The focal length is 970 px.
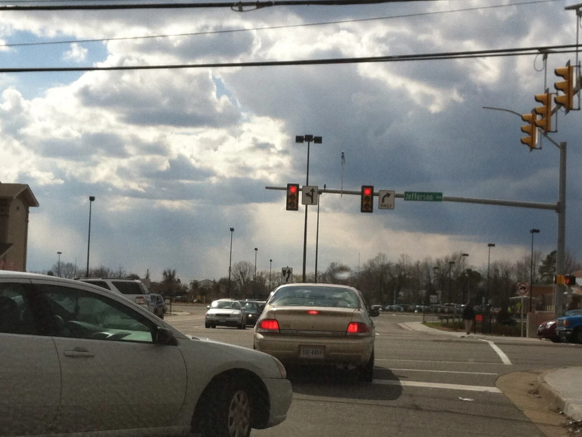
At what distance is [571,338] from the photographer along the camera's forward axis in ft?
113

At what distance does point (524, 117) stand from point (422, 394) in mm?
10526

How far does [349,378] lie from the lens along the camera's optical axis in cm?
1595

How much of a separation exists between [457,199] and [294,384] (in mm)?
23488

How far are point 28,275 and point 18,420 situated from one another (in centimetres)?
113

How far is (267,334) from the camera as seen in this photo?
14517 mm

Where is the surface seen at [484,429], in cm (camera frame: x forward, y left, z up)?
(1067, -215, -235)

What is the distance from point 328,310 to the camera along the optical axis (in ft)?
48.1

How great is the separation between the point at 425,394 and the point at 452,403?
102 cm

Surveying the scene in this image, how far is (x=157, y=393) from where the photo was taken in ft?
25.4

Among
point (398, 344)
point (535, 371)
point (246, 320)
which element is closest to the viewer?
point (535, 371)

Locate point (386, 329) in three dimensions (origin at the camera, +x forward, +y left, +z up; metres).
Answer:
(46.04, -4.55, -5.32)

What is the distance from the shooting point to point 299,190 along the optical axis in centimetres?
3825

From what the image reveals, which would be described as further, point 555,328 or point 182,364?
point 555,328

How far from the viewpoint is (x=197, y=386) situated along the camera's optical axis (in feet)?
26.4

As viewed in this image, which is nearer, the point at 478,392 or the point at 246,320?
the point at 478,392

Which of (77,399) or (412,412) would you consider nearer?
(77,399)

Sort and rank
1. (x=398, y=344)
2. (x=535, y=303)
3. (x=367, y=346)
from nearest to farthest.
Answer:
(x=367, y=346), (x=398, y=344), (x=535, y=303)

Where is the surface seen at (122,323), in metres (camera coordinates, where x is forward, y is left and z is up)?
(7.86, 1.37, -0.85)

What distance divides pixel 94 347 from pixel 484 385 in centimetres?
988

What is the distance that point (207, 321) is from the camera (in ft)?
131

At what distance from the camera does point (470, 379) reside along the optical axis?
663 inches

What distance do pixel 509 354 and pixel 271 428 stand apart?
15481mm
